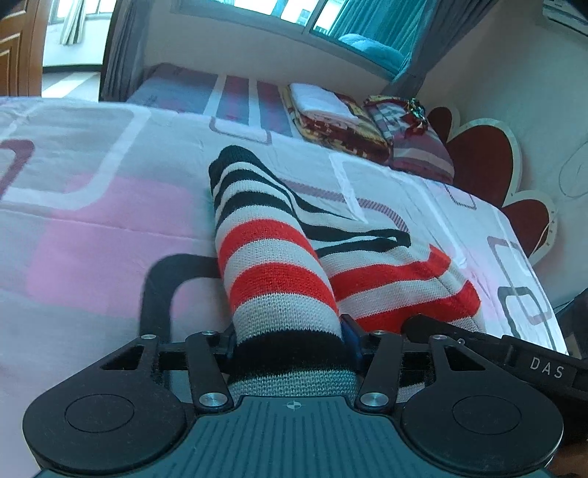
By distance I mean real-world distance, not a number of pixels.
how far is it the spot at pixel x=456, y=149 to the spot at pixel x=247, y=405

~205.9 cm

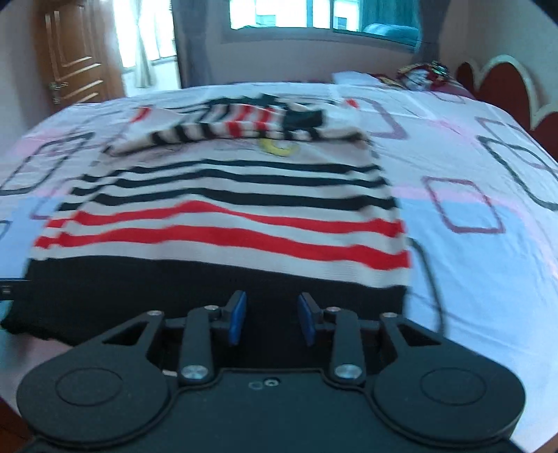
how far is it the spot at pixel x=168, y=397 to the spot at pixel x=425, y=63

~244.0 cm

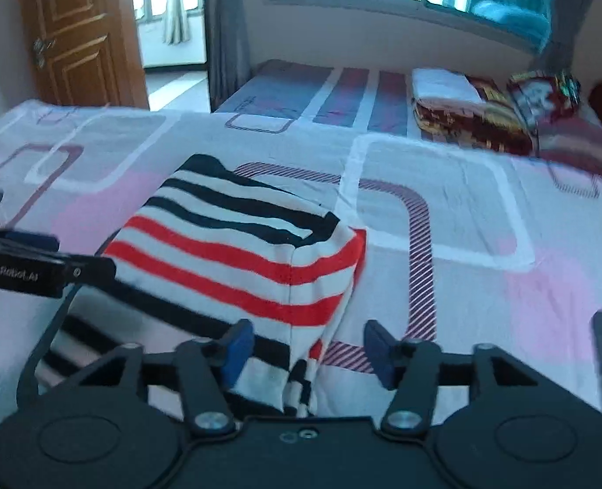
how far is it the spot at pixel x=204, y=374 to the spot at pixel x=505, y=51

~211.2 cm

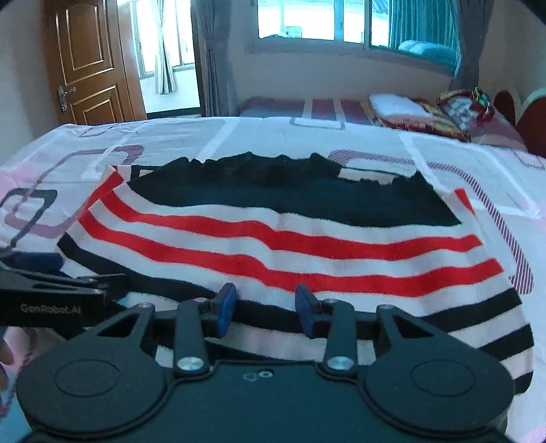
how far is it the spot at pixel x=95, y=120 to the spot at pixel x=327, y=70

~181.0 cm

